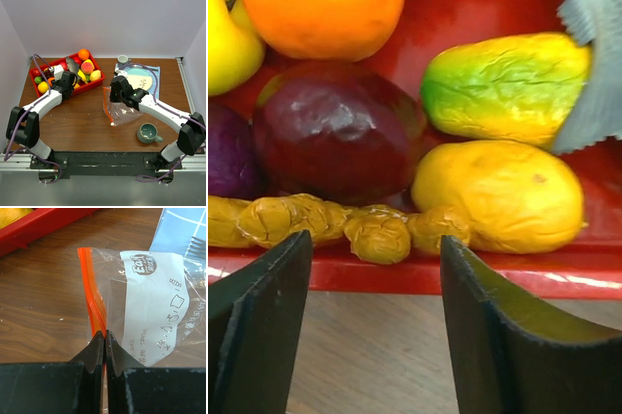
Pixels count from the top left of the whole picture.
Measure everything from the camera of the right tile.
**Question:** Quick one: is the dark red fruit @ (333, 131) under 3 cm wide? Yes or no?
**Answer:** No.

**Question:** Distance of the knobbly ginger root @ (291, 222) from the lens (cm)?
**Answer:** 16.6 cm.

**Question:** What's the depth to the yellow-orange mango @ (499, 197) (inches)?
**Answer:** 7.3 in.

